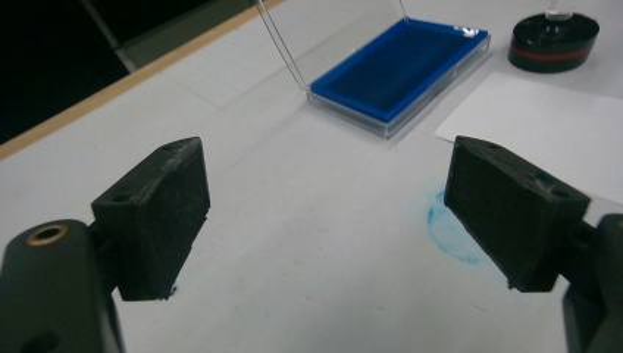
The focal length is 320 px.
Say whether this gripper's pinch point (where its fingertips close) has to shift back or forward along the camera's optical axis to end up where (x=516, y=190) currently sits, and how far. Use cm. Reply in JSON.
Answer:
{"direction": "back", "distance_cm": 3.3}

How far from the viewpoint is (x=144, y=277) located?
6.9cm

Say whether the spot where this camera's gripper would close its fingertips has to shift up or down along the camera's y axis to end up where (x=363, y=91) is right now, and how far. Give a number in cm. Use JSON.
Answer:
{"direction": "up", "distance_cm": 6.2}

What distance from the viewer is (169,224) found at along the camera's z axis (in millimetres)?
76

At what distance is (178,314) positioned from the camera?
172 mm

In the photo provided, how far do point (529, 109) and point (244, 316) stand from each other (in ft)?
0.737

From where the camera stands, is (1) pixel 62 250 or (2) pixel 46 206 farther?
(2) pixel 46 206

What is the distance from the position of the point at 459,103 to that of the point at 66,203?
0.320 metres

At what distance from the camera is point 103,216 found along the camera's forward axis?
0.212 feet

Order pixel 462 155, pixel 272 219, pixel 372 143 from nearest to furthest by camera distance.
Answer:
1. pixel 462 155
2. pixel 272 219
3. pixel 372 143

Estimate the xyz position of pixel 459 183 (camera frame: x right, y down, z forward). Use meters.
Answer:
(0.045, 0.002, 0.097)

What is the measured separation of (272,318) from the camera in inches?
6.30

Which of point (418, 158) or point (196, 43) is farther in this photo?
point (196, 43)

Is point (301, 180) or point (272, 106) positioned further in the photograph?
point (272, 106)

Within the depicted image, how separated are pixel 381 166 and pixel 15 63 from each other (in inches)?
71.34

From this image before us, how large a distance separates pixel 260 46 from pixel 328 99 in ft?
0.577

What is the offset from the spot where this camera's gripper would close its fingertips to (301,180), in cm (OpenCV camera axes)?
(-1.2, 0.7, 11.3)

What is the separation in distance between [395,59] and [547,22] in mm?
109

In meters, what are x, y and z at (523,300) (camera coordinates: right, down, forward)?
(0.094, 0.055, 0.141)

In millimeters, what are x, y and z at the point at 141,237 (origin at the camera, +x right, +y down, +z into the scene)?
(-35, 13, 66)

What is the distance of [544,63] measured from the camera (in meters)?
0.233

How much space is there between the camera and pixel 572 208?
6.6cm

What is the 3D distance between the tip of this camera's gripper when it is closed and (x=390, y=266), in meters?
0.085

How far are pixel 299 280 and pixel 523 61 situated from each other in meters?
0.232

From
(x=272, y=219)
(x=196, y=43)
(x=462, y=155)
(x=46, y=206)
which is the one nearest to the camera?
(x=462, y=155)

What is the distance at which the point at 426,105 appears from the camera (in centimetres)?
24.2

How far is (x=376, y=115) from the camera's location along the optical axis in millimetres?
224
